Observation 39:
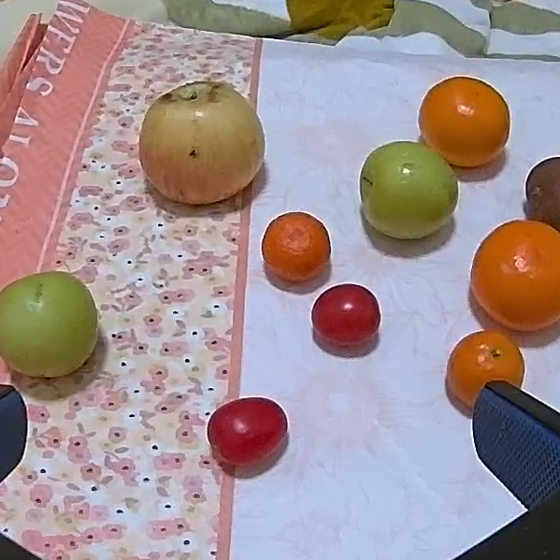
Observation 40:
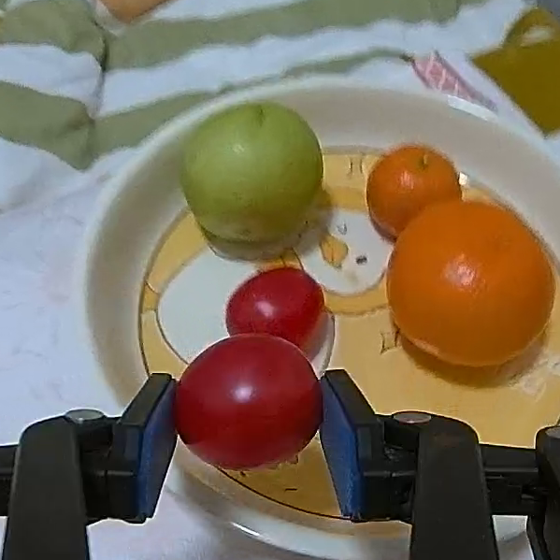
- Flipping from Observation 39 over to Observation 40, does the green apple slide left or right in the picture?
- left
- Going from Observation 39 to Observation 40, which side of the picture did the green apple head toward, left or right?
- left
